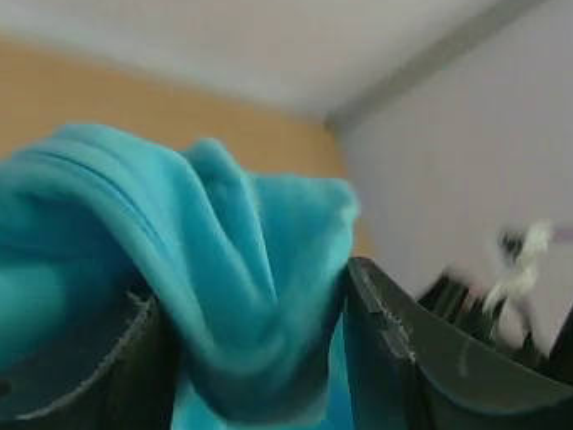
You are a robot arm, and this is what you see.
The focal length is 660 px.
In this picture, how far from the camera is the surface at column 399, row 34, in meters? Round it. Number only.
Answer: 0.96
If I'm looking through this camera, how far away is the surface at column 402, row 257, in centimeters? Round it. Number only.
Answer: 105
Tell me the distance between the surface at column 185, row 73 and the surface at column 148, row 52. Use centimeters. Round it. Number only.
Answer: 7
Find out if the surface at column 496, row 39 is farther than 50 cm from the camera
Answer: Yes
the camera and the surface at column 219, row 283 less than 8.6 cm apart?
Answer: No
